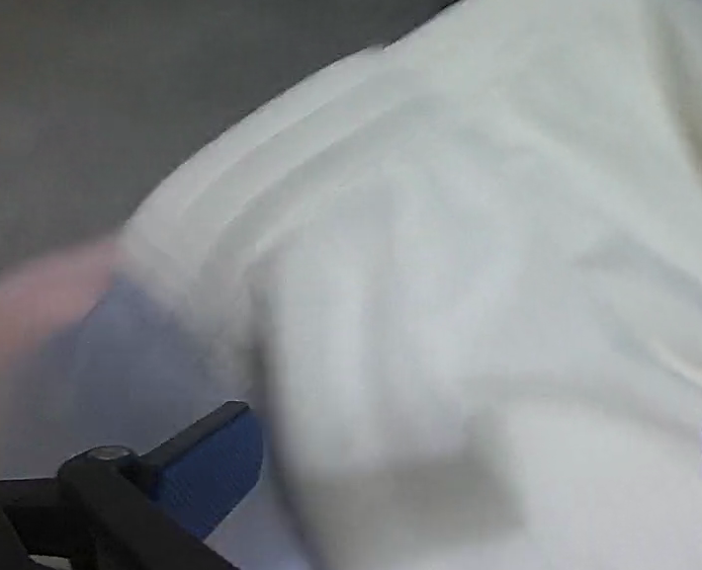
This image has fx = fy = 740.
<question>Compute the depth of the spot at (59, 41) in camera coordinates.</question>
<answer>Roughly 112.6 cm</answer>
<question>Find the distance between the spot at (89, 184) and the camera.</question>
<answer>Roughly 105.8 cm</answer>
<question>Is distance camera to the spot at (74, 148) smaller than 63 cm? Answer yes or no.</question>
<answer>No</answer>
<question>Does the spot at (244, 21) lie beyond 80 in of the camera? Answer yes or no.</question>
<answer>No</answer>
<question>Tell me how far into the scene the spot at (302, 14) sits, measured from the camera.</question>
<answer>Roughly 137.5 cm</answer>
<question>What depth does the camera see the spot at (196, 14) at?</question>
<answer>Roughly 126.8 cm</answer>
